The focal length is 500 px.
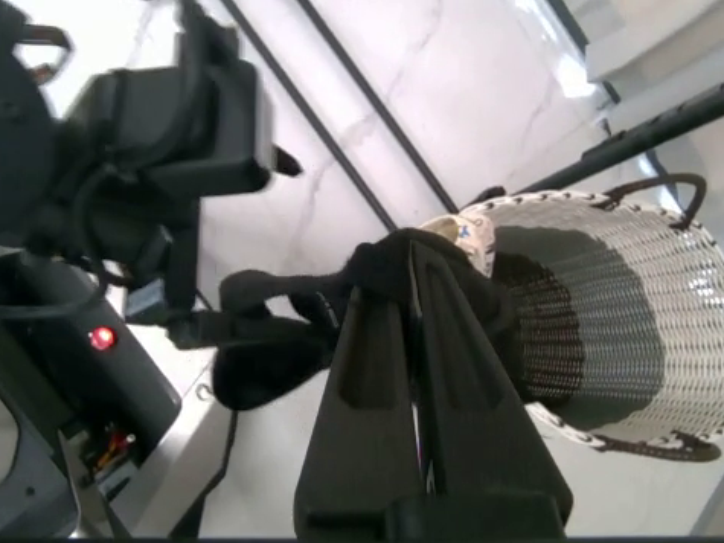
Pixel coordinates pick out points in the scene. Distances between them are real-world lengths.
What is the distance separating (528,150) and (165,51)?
2.685 ft

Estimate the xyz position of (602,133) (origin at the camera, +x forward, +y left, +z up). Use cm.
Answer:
(125.9, -61.5, 35.2)

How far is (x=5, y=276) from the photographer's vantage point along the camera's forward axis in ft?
1.896

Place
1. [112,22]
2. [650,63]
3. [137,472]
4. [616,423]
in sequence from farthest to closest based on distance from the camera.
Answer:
[650,63] > [112,22] > [616,423] > [137,472]

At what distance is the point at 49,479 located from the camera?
369mm

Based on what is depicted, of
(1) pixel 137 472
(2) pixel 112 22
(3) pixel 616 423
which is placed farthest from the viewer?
(2) pixel 112 22

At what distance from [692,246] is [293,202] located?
667mm

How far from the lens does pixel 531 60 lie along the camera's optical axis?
1.224 metres

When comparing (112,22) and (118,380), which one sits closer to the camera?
(118,380)

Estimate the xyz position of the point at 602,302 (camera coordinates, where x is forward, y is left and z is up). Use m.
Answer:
(0.884, -0.430, -0.056)

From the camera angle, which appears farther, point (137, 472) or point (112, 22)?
point (112, 22)

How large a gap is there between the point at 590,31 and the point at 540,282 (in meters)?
0.714

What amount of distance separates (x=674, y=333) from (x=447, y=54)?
762 mm

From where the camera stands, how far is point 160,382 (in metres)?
0.605

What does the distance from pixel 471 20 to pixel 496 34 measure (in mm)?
70

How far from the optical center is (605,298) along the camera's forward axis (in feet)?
2.875

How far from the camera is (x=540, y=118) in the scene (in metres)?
1.206

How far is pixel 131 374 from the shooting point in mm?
596

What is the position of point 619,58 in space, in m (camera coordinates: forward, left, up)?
(1.155, -0.606, 0.500)

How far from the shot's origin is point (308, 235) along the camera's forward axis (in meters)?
0.961

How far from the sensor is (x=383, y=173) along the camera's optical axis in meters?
1.037

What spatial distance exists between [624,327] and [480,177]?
445 mm

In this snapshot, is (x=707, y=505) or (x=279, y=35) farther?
(x=707, y=505)
